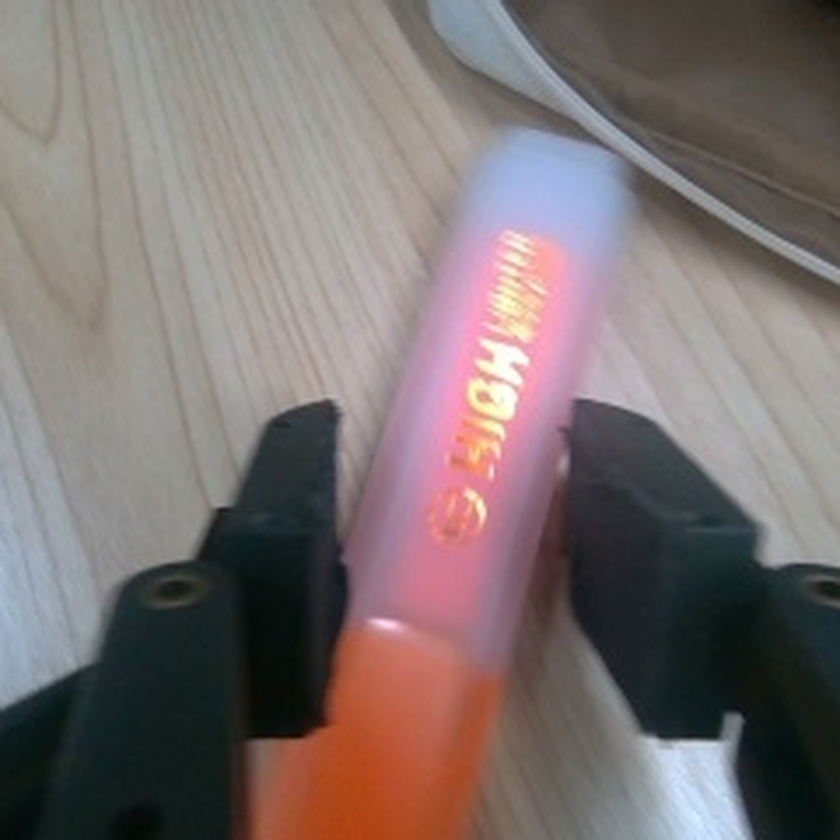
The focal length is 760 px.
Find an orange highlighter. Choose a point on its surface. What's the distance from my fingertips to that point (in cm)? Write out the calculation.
Where the fingertips would meet: at (447, 463), depth: about 11.2 cm
Orange highlighter: at (488, 421), depth: about 9.1 cm
Forward = object depth - fingertip depth = 9.1 - 11.2 = -2.1 cm
Right of the fingertips: about 0.3 cm
Down from the fingertips: about -0.6 cm
Total distance = sqrt(forward^2 + right^2 + down^2) = sqrt((-2.1)^2 + 0.3^2 + (-0.6)^2) = 2.2 cm
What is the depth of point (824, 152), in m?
0.124
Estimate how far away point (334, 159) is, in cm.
13.5
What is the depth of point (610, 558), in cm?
7.9
